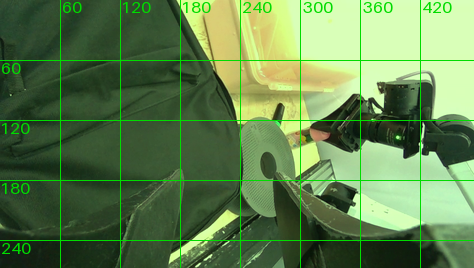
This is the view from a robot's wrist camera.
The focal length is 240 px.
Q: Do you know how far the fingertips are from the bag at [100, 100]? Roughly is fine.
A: The gap between the jaw tips and the bag at [100, 100] is about 0.19 m.
